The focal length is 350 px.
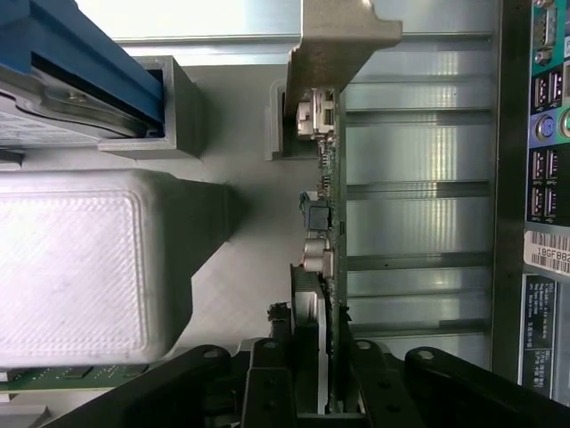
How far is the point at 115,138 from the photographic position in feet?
0.475

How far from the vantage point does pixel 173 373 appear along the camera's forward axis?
0.092 meters

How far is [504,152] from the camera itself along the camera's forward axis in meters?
0.176

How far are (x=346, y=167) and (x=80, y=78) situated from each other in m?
0.135

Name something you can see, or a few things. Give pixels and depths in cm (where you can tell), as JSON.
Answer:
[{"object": "silver bracket", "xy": [343, 35], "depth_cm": 6.5}, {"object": "gpu", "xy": [322, 223]}]

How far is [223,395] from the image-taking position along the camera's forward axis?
97 millimetres

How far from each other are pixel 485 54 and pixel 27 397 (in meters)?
0.311

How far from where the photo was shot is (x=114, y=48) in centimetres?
10.2

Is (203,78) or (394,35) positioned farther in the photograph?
(203,78)

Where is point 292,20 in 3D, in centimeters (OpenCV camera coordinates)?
(0.5, -10.4, 18.3)

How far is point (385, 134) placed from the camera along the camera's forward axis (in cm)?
19.0

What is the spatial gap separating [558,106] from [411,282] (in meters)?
0.109

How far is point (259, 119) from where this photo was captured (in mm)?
183

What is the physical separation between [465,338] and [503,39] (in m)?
0.160

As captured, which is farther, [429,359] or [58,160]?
[58,160]

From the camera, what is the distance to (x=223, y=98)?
182 mm

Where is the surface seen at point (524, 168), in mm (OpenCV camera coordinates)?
(122, -25, 176)

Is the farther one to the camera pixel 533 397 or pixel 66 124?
pixel 66 124
